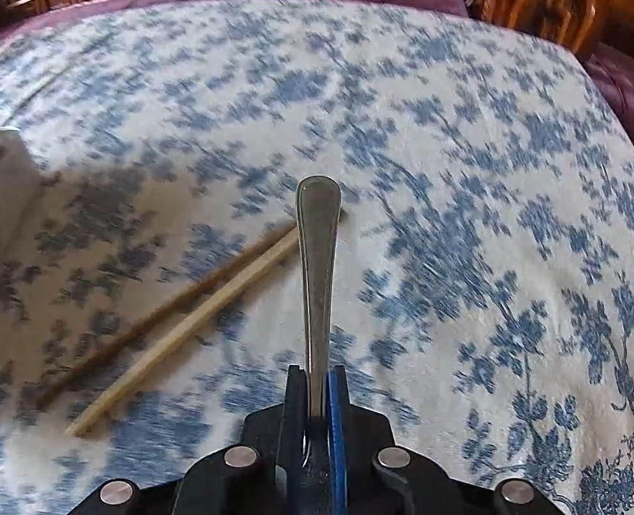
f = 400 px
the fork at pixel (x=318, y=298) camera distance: 137 mm.
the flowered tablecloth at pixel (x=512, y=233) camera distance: 233 mm.
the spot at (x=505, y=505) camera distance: 58 mm.
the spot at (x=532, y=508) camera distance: 56 mm.
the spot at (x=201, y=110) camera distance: 314 mm.
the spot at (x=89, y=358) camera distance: 183 mm.
